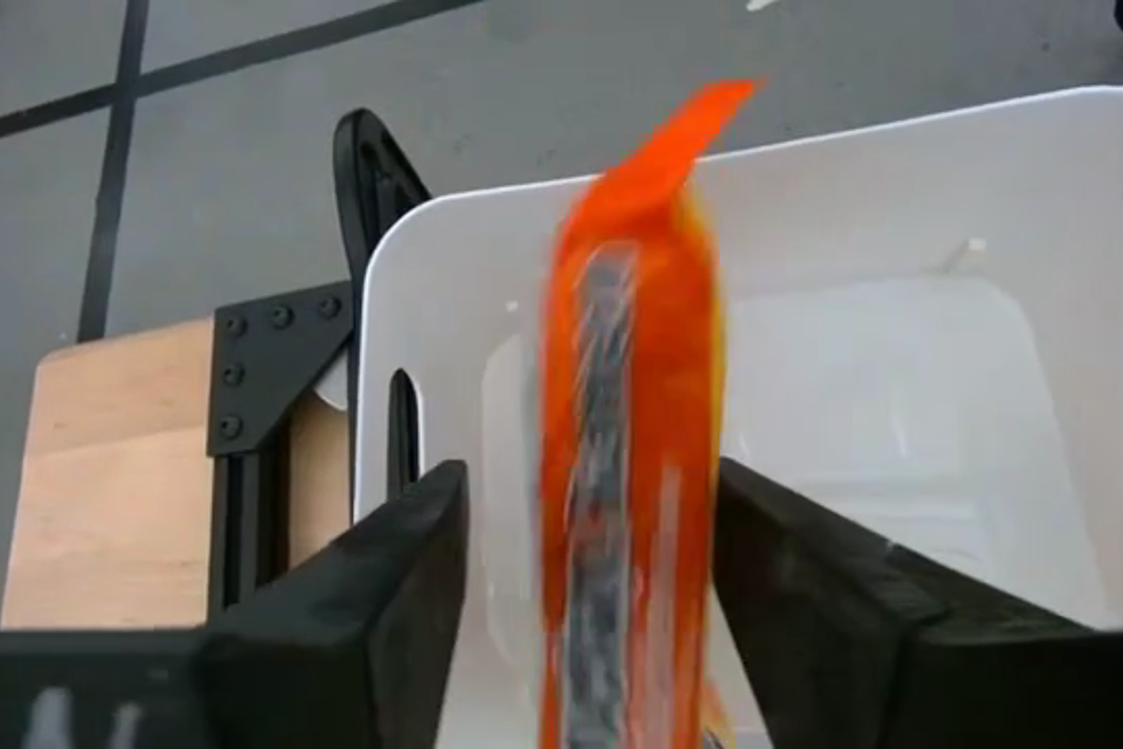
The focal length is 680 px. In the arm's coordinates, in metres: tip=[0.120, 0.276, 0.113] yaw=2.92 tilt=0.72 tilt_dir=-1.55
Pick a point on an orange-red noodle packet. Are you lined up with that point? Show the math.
Orange-red noodle packet: at (629, 396)
Where the gripper would land if lowered straight down: (587, 498)
Offset right in the image ≈ 0.009 m
Offset up in the image ≈ 0.011 m
Image right, in the arm's axes = (cos(yaw), sin(yaw)) = (cos(2.92), sin(2.92)) = (-0.976, 0.220)
Image up, in the arm's axes = (-sin(yaw), cos(yaw)) = (-0.220, -0.976)
Move = offset right · image right + offset up · image up = 0.009 · (-0.976, 0.220) + 0.011 · (-0.220, -0.976) = (-0.011, -0.009) m
New position = tip + move = (0.120, 0.276) + (-0.011, -0.009) = (0.109, 0.267) m
Distance to move = √((-0.011)² + (-0.009)²) = 0.014 m
Lined up (within 0.02 m)? 0.014 < 0.02, so yes
